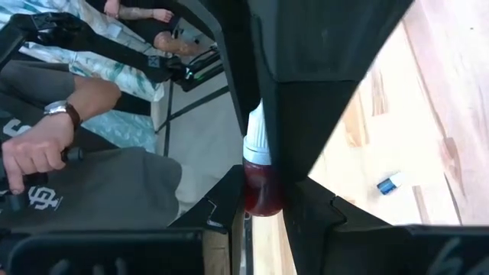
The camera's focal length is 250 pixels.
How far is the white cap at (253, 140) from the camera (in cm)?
9.8
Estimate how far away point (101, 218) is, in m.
0.647
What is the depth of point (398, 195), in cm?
39.2
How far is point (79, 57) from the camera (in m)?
2.332
